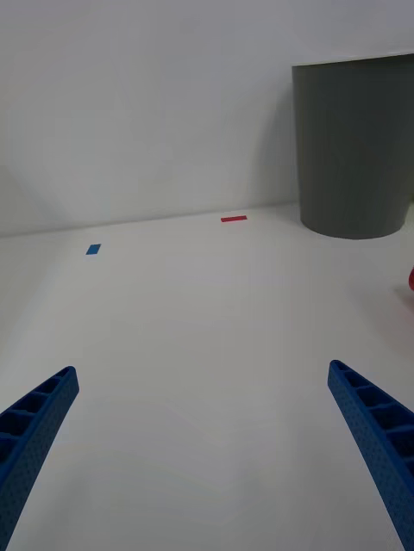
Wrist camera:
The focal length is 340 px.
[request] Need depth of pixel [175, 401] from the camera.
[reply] 11.0 in
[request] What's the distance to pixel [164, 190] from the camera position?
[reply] 24.3 in
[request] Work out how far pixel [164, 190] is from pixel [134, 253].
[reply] 6.0 in
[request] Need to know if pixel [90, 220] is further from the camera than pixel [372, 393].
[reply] Yes
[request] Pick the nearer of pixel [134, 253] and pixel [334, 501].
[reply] Pixel [334, 501]
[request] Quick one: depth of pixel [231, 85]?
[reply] 20.8 in
